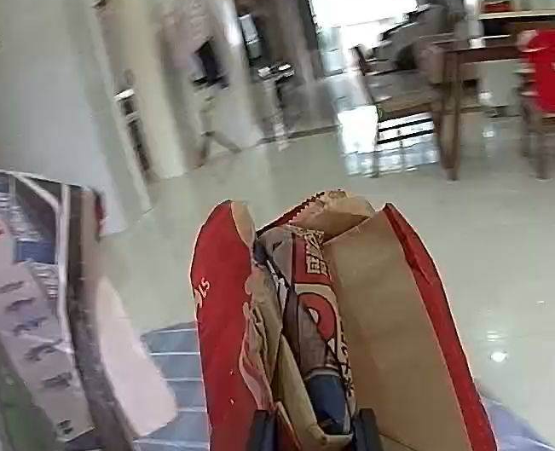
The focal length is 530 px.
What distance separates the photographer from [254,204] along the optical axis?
10.308 ft

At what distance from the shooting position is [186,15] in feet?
13.16

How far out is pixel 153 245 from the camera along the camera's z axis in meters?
2.86

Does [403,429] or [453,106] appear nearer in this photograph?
[403,429]

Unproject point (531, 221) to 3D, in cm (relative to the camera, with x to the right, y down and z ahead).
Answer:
(109.7, -4.2, 210.6)

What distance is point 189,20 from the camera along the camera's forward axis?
13.196ft

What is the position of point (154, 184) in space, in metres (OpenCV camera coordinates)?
(-0.997, -0.346, 4.217)

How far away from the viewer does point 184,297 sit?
2.17m

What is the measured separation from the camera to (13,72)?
9.625 feet

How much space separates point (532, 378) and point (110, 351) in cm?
133.7

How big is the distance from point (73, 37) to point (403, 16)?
3.15 m

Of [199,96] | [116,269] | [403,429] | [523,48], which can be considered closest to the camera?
[403,429]

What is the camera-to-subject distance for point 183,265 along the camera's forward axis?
250.1 cm

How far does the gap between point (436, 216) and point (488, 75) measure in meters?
2.18

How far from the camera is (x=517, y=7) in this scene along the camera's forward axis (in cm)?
372.4

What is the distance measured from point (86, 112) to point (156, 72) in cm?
110.2

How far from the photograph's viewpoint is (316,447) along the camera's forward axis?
0.362 ft

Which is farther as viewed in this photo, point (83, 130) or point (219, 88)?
point (219, 88)

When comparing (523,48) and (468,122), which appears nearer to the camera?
(523,48)

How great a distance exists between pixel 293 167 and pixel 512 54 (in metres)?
1.72

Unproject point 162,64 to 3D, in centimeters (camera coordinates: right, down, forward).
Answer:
(-92.3, -130.4, 403.0)

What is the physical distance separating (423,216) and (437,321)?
7.742ft

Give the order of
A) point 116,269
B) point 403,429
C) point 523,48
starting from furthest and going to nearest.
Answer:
point 116,269 > point 523,48 > point 403,429
